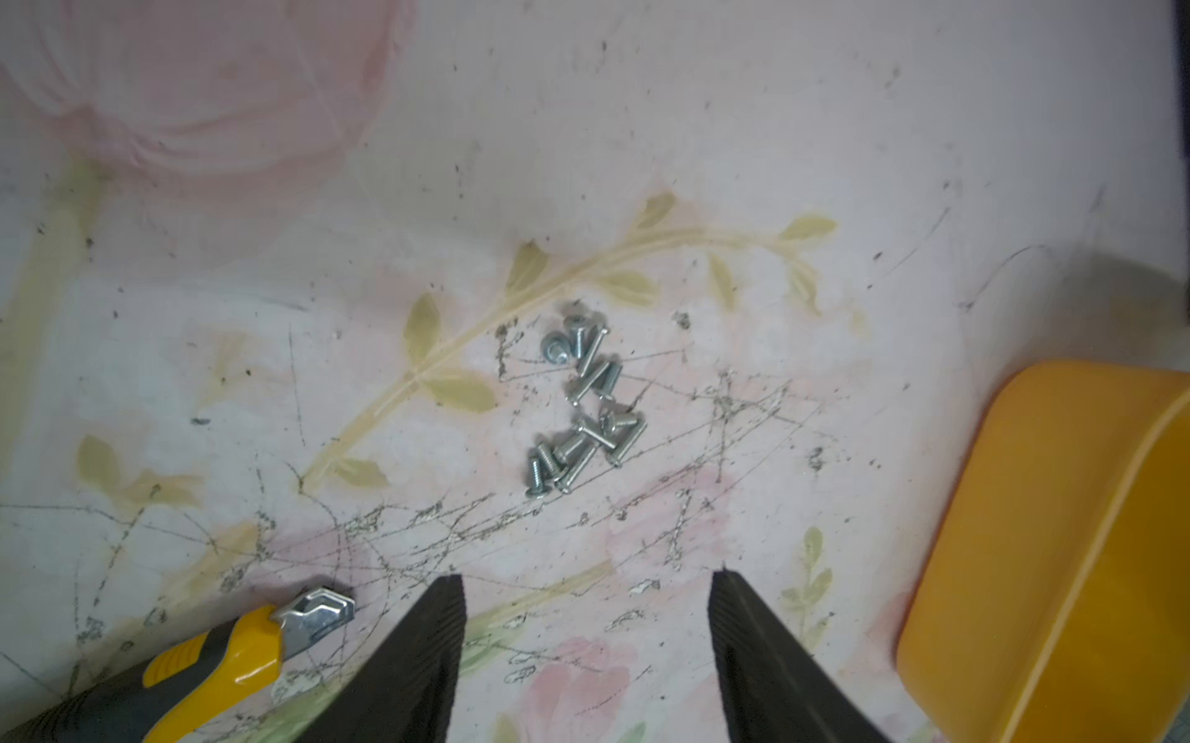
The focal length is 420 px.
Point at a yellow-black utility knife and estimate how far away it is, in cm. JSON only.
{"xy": [150, 705], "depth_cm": 14.8}
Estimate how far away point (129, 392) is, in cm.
14.0
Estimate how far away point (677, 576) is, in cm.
21.9
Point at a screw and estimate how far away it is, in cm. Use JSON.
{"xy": [589, 380], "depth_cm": 17.8}
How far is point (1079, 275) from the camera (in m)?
0.24
